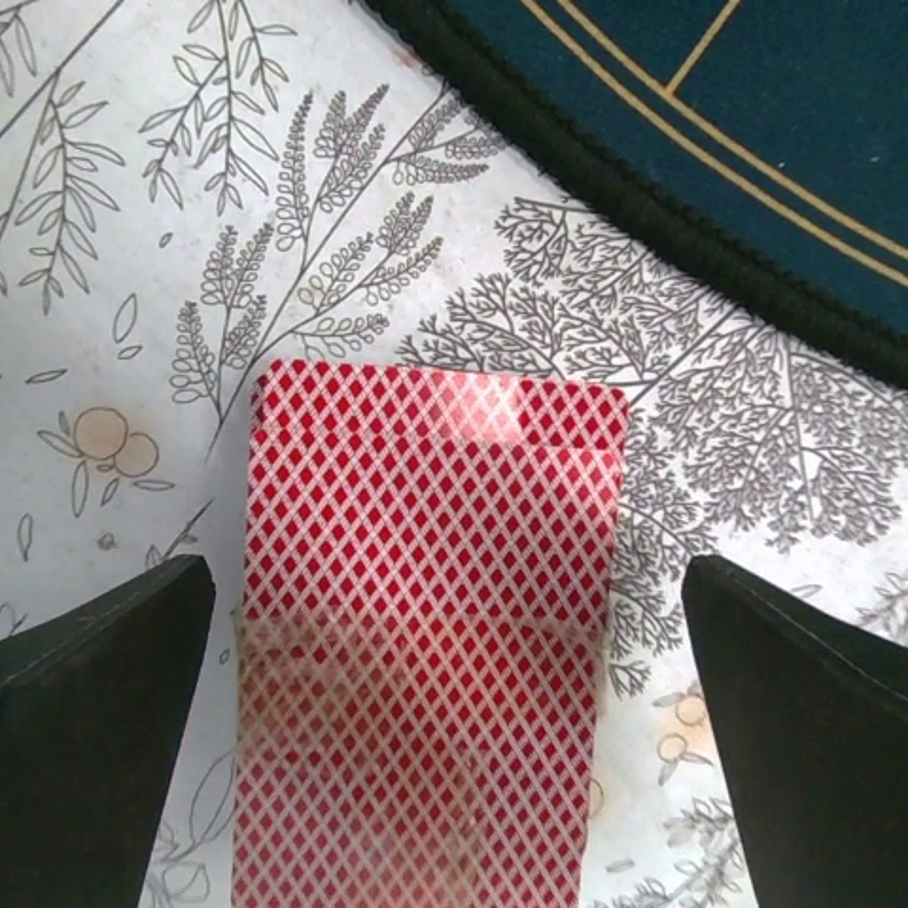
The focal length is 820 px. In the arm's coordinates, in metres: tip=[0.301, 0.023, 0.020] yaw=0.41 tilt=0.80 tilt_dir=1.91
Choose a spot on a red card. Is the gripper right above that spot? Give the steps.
Red card: pixel (430, 538)
Spot straight below the gripper: (453, 564)
Offset right in the picture ≈ -0.004 m
Offset up in the picture ≈ 0.006 m
Picture right, in the arm's axes = (cos(yaw), sin(yaw)) = (cos(0.41), sin(0.41)) = (0.917, 0.399)
Picture up, in the arm's axes = (-sin(yaw), cos(yaw)) = (-0.399, 0.917)
Move = offset right * picture right + offset up * picture up = -0.004 * (0.917, 0.399) + 0.006 * (-0.399, 0.917) = (-0.006, 0.004) m
New position = tip + move = (0.301, 0.023) + (-0.006, 0.004) = (0.295, 0.027) m
Distance to move = sqrt((-0.006)^2 + 0.004^2) = 0.007 m
Lined up (within 0.02 m)? 0.007 < 0.02, so yes
